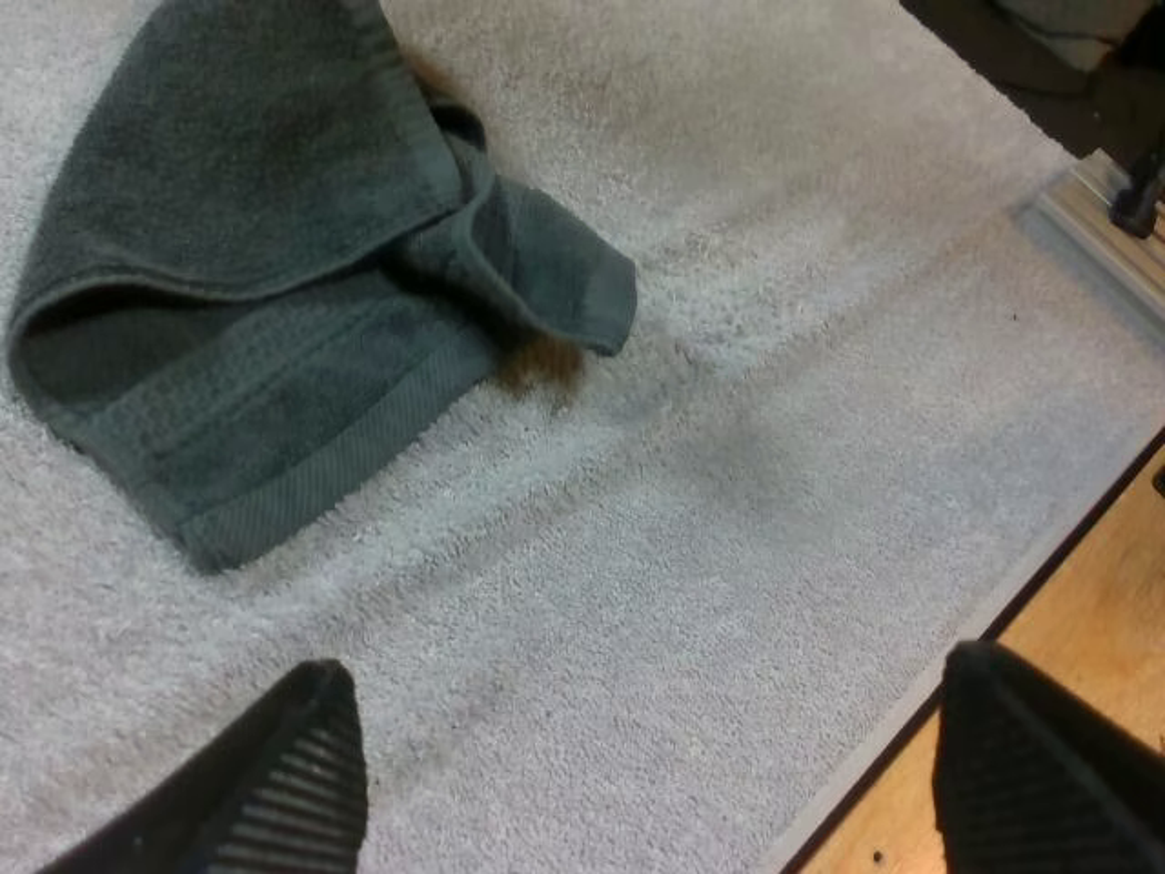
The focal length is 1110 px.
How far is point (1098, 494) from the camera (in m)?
0.491
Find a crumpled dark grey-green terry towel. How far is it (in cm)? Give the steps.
Pixel: (239, 272)
Opposite edges: (99, 98), (423, 430)
Size in pixels = sqrt((423 - 99)^2 + (430 - 98)^2) = 464 px
Physical size: about 15.8 cm
Distance = focal length * physical size / size in pixels = 1110 * 15.8 / 464 = 37.8 cm
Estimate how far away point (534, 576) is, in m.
0.374
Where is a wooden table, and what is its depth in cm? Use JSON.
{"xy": [1094, 640], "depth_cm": 44.3}
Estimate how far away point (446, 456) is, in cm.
38.8
